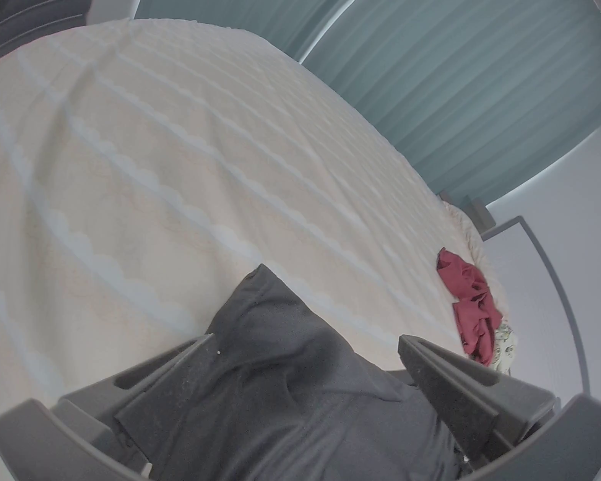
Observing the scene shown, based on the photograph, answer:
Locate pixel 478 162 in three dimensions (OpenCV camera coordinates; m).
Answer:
(1.335, -0.591, 1.105)

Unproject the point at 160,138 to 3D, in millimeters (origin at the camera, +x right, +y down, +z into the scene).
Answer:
(-145, -105, 166)

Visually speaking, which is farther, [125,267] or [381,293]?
[381,293]

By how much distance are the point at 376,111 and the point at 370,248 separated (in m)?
1.25

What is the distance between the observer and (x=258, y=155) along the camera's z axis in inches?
9.50

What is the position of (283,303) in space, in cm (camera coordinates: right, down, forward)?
(-1.3, 4.9, 15.0)

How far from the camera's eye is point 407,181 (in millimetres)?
715

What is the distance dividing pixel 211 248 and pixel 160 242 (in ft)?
0.13

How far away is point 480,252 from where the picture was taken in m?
0.82

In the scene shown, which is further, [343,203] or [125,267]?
[343,203]

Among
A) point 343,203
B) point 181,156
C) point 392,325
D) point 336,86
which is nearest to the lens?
point 181,156

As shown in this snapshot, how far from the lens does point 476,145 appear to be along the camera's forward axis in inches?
40.40

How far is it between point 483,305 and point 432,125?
121.1cm

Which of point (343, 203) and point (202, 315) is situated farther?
point (343, 203)

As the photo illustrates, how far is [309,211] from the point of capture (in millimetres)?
246

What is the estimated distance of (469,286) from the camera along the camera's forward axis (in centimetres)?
40.3

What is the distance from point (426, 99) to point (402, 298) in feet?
4.43

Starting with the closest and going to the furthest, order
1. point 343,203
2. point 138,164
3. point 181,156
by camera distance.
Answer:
point 138,164, point 181,156, point 343,203

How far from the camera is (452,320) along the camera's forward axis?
1.222ft

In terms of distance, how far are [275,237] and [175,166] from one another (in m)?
0.12

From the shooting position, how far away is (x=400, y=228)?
0.41 metres

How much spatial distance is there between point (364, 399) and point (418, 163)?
1.56 metres

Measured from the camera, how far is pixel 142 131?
155 millimetres
